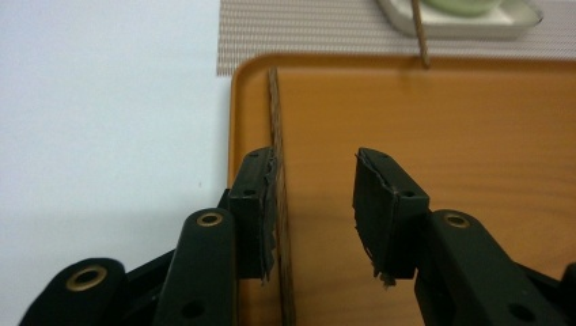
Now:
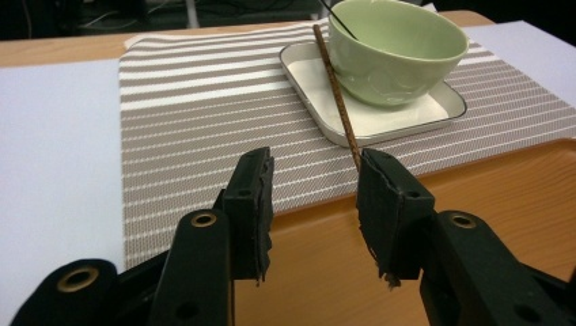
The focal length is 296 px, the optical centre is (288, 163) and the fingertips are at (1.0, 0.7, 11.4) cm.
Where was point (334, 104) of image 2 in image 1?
[406, 4]
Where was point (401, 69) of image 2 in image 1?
out of view
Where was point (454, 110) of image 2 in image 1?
[527, 21]
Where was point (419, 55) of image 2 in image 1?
out of view
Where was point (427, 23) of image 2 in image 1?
out of view
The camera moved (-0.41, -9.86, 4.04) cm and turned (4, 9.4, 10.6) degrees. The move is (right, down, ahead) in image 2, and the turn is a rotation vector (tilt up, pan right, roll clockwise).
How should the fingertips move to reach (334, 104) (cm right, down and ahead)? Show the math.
Same point in image 1: (406, 4)
Lens distortion: small
Without the rotation = (406, 4) rotated by (-4, -9.4, -10.6) degrees = (323, 22)
Disparity in y = 22 - 104 = -82 px
Pixels from centre = 22 - 163 = -141 px
Depth = (focal length * move down - pixels from centre * move ahead) / disparity = (296 * (-9.86) - (-141) * 4.04) / (-82) = (-2918.56 - (-569.64)) / (-82) = -2348.92 / (-82) = 28.6 cm
Right of the camera = (x - centre x) * depth / focal length = (334 - 288) * 28.6 / 296 = 4.4 cm
Down from the camera = (y - centre y) * depth / focal length = (104 - 163) * 28.6 / 296 = -5.7 cm
From the fingertips = (right, down, depth) - fingertips = (4.4, -5.7, 28.6) - (1.0, 0.7, 11.4) = (3.4, -6.4, 17.2) cm
Would closing now pinch that exact spot? no
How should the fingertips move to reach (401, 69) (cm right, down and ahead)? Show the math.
Same point in image 1: out of view, so can't triangulate
Estimated depth ~ 22.9 cm
Right of the camera = (x - centre x) * depth / focal length = (401 - 288) * 22.9 / 296 = 8.7 cm
Down from the camera = (y - centre y) * depth / focal length = (69 - 163) * 22.9 / 296 = -7.3 cm
From the fingertips = (right, down, depth) - fingertips = (8.7, -7.3, 22.9) - (1.0, 0.7, 11.4) = (7.7, -8.0, 11.5) cm
Would closing now pinch that exact spot? no
